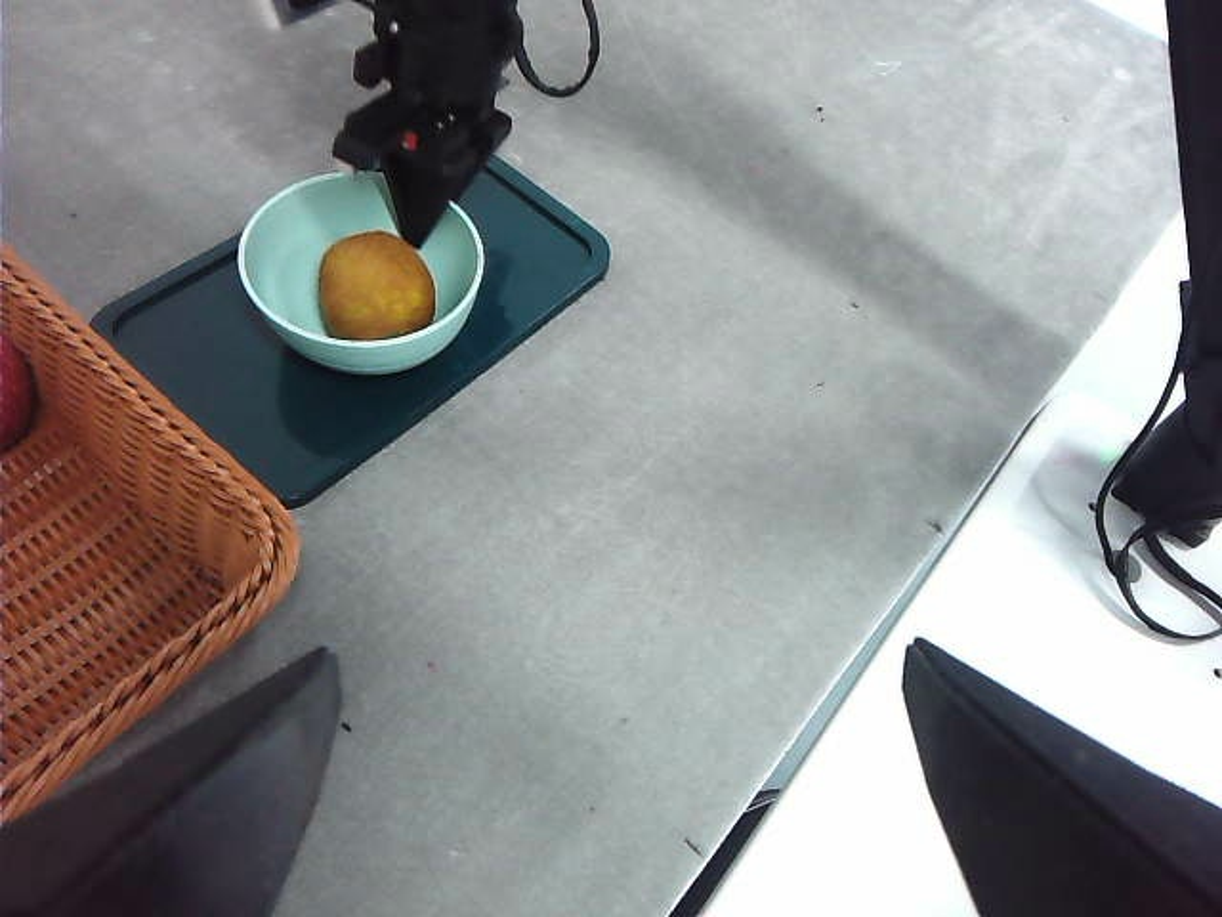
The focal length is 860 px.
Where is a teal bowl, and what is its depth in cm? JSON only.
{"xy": [319, 211], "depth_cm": 47.3}
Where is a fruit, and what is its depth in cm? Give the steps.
Position in the image: (375, 281)
Opposite edges: (319, 285), (432, 285)
Span in pixels = 432 - 319 = 113 px
Real span ≈ 5.9 cm
Depth = focal length · real span / span in pixels = 860 · 5.9 / 113 = 44.9 cm
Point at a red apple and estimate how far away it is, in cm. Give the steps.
Position in the image: (14, 371)
Opposite edges: (17, 350), (17, 442)
Span in pixels = 442 - 350 = 92 px
Real span ≈ 4.5 cm
Depth = focal length · real span / span in pixels = 860 · 4.5 / 92 = 42.1 cm
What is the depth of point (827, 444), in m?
0.499
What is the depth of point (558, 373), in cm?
49.9
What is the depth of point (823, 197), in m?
0.615
